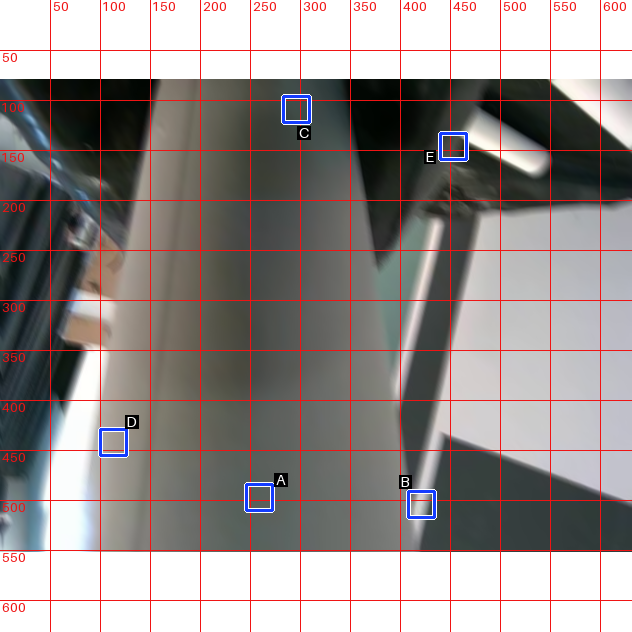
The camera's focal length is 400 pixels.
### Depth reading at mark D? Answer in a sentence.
Mark D sits about 50 millimeters away.

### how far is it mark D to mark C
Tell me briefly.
approx 51 millimeters

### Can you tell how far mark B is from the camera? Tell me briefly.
587 millimeters from the camera.

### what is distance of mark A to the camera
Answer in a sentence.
It's about 44 millimeters away.

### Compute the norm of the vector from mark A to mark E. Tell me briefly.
56 millimeters

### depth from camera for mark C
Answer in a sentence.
Its depth is about 57 millimeters.

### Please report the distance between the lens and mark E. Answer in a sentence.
Mark E sits about 61 millimeters away.

